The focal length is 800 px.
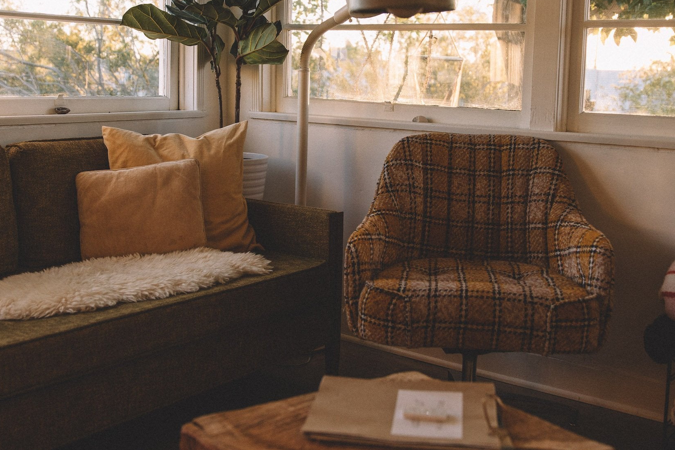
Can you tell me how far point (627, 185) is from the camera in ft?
8.99

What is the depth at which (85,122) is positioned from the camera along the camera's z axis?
3098 millimetres

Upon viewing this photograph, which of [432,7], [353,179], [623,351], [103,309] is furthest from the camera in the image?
[353,179]

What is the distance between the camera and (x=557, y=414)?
2716 mm

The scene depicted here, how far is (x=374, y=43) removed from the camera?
330 centimetres

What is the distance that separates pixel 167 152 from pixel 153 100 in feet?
2.21

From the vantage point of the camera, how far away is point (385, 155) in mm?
3228

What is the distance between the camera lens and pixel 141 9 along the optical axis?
3.07m

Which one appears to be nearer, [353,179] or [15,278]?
[15,278]

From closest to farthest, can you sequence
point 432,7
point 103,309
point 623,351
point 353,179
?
point 432,7, point 103,309, point 623,351, point 353,179

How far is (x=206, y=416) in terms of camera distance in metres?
1.57

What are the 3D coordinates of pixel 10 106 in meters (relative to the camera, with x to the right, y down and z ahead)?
(-1.22, -0.44, 2.94)

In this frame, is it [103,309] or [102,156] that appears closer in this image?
[103,309]

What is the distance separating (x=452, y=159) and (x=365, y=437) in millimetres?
1601

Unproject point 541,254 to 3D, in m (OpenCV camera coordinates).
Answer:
(0.69, 0.10, 2.74)

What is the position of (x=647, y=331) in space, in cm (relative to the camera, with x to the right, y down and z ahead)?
(90, 31, 239)

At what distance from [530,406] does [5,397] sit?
1.65 m

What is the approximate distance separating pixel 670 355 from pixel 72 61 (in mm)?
2387

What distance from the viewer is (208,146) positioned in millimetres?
2921

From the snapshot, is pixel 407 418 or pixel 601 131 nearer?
pixel 407 418

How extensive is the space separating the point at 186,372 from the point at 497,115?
1.52 metres

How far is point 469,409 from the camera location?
1533mm

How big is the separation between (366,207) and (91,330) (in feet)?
4.88
